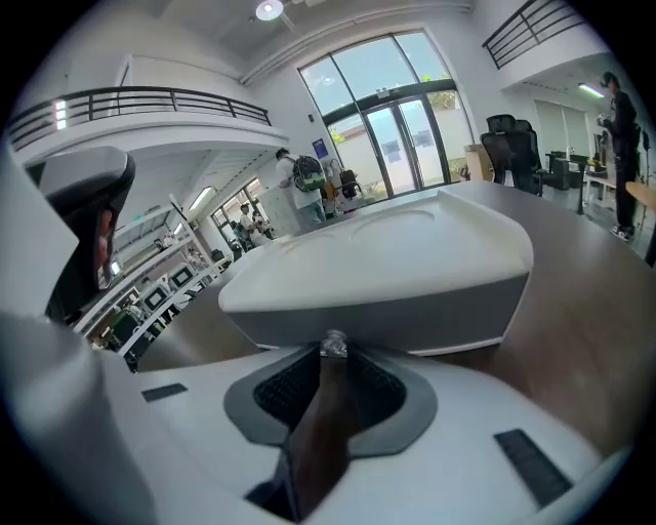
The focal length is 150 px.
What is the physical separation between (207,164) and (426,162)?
198.20 inches

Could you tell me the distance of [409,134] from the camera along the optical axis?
115.78 inches

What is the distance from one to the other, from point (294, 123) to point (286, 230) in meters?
2.969

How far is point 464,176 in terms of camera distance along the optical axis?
272.9cm

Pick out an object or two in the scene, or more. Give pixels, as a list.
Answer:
- small shiny drawer knob (332,345)
- white lid (391,256)

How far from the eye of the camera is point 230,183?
4.195 metres

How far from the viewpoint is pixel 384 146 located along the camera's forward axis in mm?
3259

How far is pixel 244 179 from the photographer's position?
4.081 metres

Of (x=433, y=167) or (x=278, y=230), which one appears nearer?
(x=433, y=167)

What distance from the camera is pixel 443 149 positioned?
285.0 centimetres

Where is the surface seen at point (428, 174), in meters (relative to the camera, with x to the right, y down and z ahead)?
(2.574, -2.391, 3.366)

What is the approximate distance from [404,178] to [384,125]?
147.8 centimetres

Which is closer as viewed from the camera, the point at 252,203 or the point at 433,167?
the point at 433,167

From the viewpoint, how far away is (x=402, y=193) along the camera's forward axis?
3.856m

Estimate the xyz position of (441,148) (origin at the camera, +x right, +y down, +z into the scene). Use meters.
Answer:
(2.761, -2.950, 2.856)

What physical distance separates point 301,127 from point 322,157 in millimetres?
976

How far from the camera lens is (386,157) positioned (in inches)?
134.21
